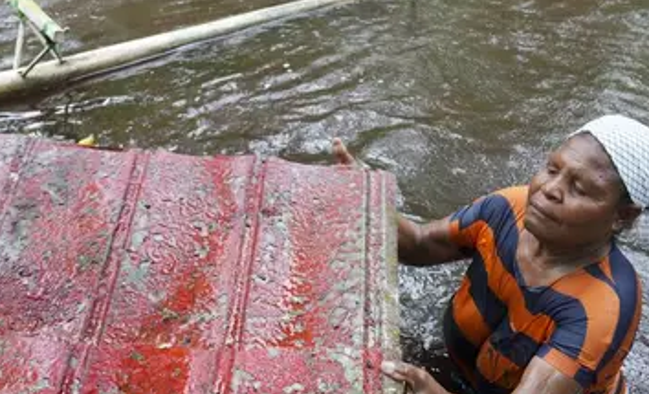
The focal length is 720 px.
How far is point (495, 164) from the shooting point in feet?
15.8

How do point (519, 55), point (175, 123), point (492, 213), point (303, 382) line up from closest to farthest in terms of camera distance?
point (303, 382)
point (492, 213)
point (175, 123)
point (519, 55)

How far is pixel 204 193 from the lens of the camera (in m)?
2.03

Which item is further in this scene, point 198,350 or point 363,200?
point 363,200

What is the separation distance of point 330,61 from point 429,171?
5.43ft

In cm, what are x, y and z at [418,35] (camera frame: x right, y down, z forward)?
(84, -144, 640)

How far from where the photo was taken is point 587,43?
637 centimetres

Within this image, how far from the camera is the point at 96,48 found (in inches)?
230

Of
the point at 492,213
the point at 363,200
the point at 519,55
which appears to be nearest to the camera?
the point at 363,200

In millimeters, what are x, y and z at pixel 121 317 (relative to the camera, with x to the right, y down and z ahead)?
(-480, 287, 1698)

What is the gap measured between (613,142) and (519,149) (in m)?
3.01

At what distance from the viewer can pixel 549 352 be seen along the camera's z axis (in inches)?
82.6

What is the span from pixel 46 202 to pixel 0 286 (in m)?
0.29

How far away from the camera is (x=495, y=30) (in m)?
6.53

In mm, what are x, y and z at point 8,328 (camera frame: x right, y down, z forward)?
(-722, 302, 1637)

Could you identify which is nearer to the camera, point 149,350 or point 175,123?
point 149,350

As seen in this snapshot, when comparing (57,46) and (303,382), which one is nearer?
(303,382)

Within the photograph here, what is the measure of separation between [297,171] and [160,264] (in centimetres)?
53

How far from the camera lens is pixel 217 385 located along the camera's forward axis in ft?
5.15

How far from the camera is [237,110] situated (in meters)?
5.22

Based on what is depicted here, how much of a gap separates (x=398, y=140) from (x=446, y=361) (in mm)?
2125

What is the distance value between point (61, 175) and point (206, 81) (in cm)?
365

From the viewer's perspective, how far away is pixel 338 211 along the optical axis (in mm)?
2033
